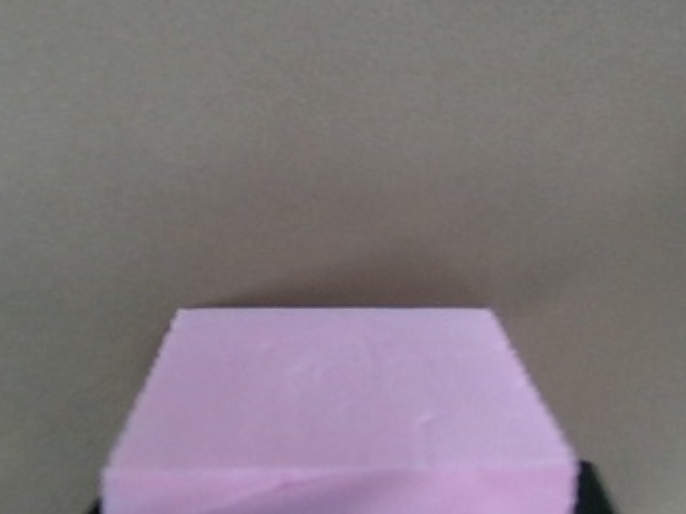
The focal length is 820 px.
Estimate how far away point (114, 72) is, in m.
0.149
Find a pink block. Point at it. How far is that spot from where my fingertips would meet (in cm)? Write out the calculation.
Where the fingertips would meet: pixel (358, 489), depth ≈ 16.4 cm
Pink block: pixel (338, 485), depth ≈ 10.5 cm
Ahead = object depth - fingertip depth = 10.5 - 16.4 = -5.9 cm
Right of the fingertips ≈ 0.1 cm
Down from the fingertips ≈ -2.2 cm
Distance = √(ahead² + right² + down²) = √((-5.9)² + 0.1² + (-2.2)²) = 6.3 cm
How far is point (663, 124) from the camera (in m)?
0.163
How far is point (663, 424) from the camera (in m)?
0.178
